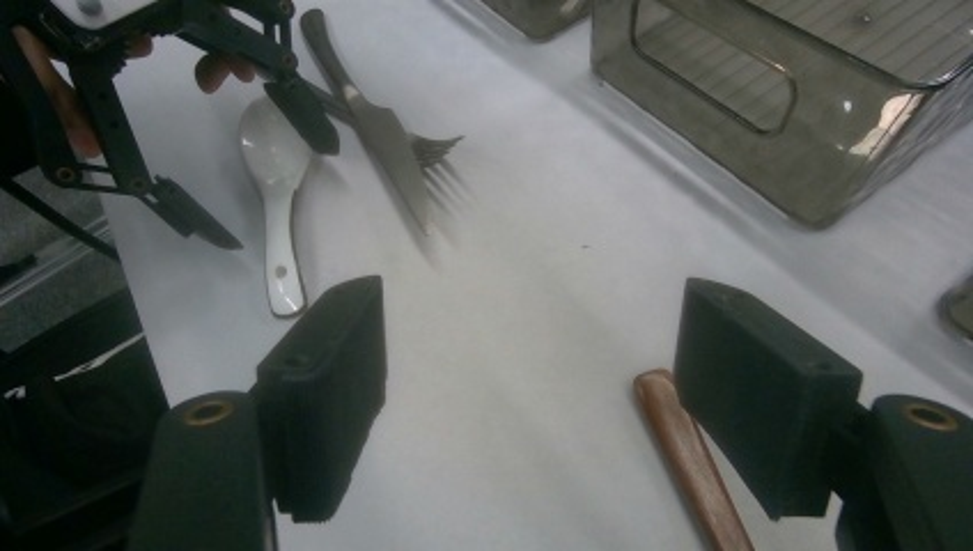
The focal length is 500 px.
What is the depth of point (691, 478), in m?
0.168
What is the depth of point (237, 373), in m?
0.221
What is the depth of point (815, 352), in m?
0.071
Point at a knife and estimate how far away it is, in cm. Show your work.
Position in the image: (379, 129)
Endpoints: (357, 129), (387, 109)
Size in pixels = √((387 − 357)² + (129 − 109)²) = 36 px
Actual size ≈ 2.0 cm
Depth = focal length × actual size / size in pixels = 500 × 2.0 / 36 = 27.8 cm
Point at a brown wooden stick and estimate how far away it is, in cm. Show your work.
Position in the image: (694, 471)
Endpoints: (674, 472), (709, 456)
Size in pixels = √((709 − 674)² + (472 − 456)²) = 38 px
Actual size ≈ 1.3 cm
Depth = focal length × actual size / size in pixels = 500 × 1.3 / 38 = 17.1 cm
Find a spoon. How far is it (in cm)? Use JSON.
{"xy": [278, 154], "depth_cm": 27.1}
